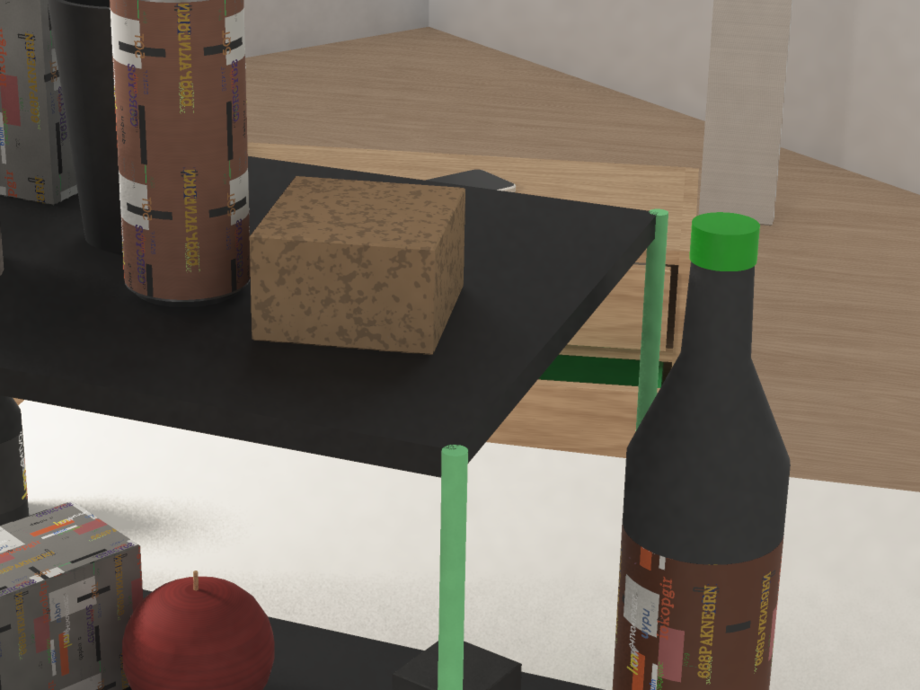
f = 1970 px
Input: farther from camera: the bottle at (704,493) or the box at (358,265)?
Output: The bottle
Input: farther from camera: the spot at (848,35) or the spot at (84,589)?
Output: The spot at (848,35)
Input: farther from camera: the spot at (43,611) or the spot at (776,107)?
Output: The spot at (776,107)
